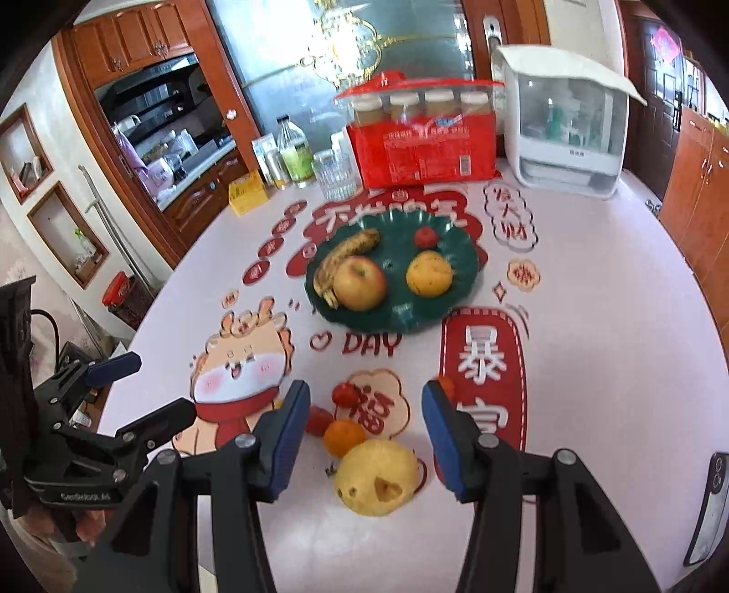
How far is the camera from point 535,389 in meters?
0.245

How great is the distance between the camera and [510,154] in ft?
1.504

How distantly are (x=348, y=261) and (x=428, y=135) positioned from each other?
0.310m

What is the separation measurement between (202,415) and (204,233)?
0.541m

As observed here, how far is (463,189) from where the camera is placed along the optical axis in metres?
0.488

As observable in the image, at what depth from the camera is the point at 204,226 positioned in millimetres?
1395

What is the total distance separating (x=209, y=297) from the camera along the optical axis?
466 millimetres

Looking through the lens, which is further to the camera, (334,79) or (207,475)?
(334,79)

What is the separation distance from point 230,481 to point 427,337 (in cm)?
27.9

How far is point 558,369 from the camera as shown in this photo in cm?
24.9

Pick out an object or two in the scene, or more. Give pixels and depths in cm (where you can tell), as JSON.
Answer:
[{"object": "phone", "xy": [711, 510]}, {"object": "yellow pear", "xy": [376, 476], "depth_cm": 18.3}, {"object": "dark green plate", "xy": [465, 255], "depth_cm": 35.1}, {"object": "glass", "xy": [336, 175]}]

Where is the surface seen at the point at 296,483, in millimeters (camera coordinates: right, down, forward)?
(-72, 176, 245)

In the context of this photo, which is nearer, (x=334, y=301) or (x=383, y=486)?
(x=383, y=486)

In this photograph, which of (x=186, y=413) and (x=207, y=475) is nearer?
(x=207, y=475)

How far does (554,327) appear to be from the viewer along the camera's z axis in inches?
10.97

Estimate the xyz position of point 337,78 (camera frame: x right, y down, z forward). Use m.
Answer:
(-0.068, -0.574, 0.496)

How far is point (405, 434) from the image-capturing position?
0.255 m

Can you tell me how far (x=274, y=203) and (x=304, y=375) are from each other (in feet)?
1.614
